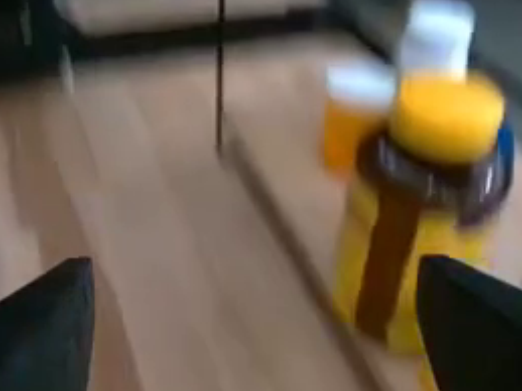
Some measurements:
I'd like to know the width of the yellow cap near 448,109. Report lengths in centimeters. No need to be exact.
Around 5 centimeters.
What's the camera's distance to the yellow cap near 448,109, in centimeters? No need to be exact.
Around 28 centimeters.
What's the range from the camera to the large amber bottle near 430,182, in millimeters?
Around 281 millimeters.
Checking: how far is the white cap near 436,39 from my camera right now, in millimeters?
Around 442 millimeters.
